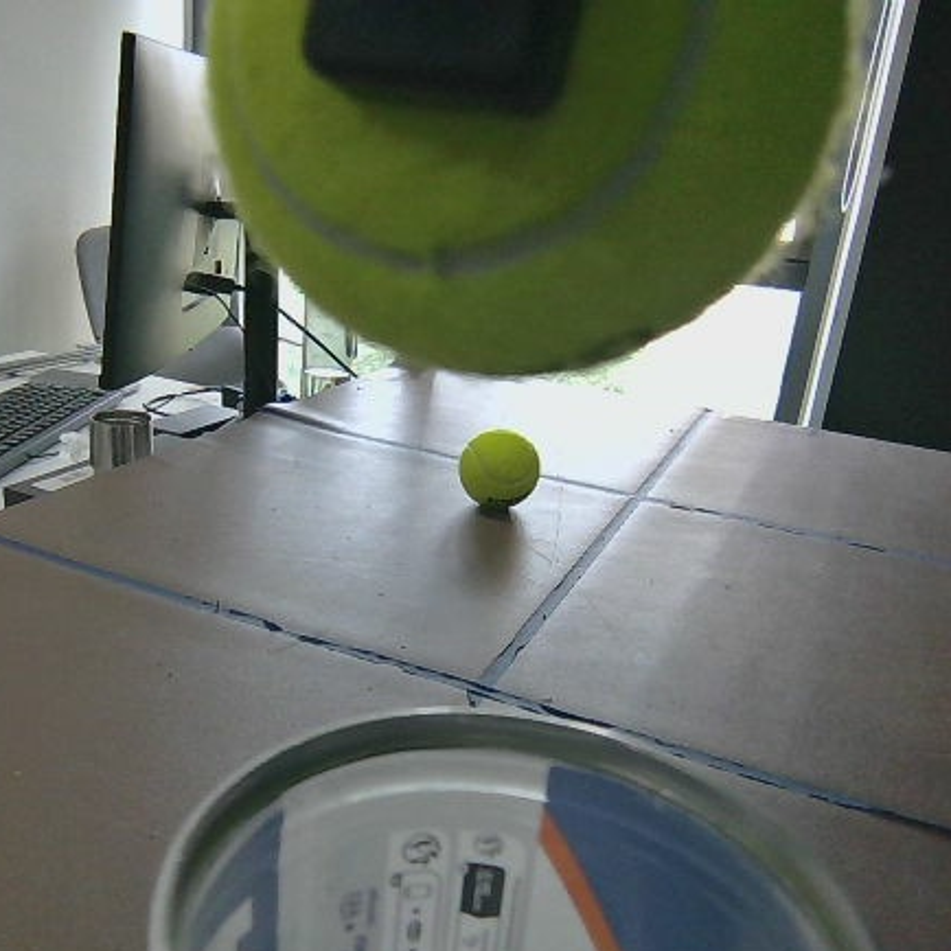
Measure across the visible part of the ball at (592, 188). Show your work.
Real size ≈ 6.8 cm
Edge pixels: (231, 188), (811, 188)
Size in the image = 811 - 231 = 580 px
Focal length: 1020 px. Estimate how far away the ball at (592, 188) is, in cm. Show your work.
Depth = focal length · real size / size in the image = 1020 · 6.8 / 580 = 12.0 cm
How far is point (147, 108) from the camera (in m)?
0.94
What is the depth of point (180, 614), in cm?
62.9
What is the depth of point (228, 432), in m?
1.00
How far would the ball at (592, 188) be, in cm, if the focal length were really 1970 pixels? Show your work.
Depth = focal length · real size / size in the image = 1970 · 6.8 / 580 = 23.1 cm
